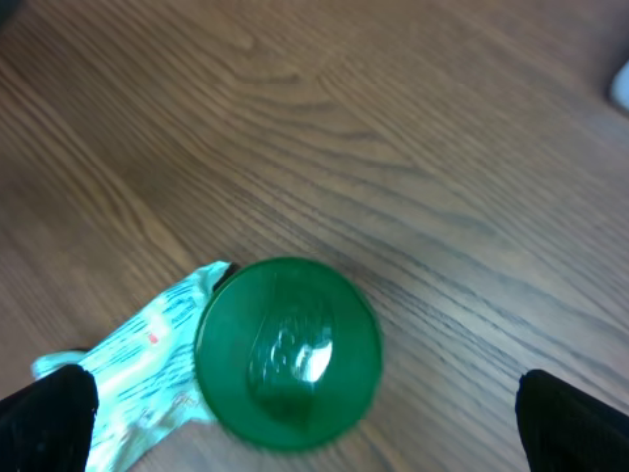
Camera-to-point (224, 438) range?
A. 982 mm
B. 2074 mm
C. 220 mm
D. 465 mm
C
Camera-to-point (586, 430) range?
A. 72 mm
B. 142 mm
A
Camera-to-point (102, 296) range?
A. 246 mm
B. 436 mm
A
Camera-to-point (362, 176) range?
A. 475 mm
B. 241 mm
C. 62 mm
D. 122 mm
B
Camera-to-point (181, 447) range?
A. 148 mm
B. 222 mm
B
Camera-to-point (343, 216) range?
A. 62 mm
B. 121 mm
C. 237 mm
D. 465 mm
C
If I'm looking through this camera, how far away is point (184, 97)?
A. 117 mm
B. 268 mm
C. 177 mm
B
